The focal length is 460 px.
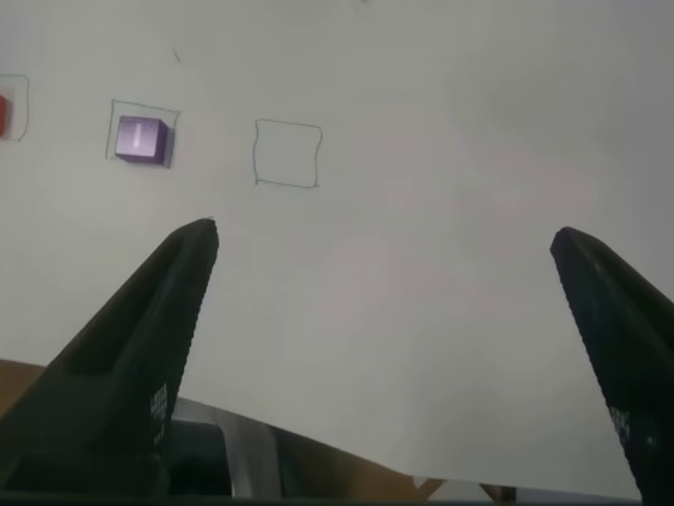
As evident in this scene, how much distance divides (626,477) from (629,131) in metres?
0.256

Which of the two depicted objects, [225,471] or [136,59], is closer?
[136,59]

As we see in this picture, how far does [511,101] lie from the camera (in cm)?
34.6

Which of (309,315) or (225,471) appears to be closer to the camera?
(309,315)

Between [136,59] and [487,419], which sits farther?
[136,59]

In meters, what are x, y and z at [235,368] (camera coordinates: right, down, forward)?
(-0.073, 0.084, 0.332)

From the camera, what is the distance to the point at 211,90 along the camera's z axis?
1.147 feet

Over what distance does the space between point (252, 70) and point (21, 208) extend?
0.200 m

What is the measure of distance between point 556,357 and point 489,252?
3.59 inches

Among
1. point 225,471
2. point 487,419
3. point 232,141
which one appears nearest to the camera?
point 487,419

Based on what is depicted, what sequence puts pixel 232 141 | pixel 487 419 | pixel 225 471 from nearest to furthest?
pixel 487 419 → pixel 232 141 → pixel 225 471

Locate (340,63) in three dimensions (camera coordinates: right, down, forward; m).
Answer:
(0.003, -0.145, 0.350)

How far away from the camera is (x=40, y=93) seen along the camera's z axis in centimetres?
35.0

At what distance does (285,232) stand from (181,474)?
0.645 metres

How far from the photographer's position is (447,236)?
33.8 cm

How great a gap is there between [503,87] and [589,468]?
289 mm

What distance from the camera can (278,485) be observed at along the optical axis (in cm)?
79.5

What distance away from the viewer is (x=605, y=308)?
9.3 cm

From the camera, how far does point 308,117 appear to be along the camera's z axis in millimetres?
347

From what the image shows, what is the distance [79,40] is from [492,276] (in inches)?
14.21

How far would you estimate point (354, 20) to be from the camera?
0.353 metres

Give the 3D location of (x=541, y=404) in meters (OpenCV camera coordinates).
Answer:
(0.149, 0.110, 0.325)

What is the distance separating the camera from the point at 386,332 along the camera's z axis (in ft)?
1.090
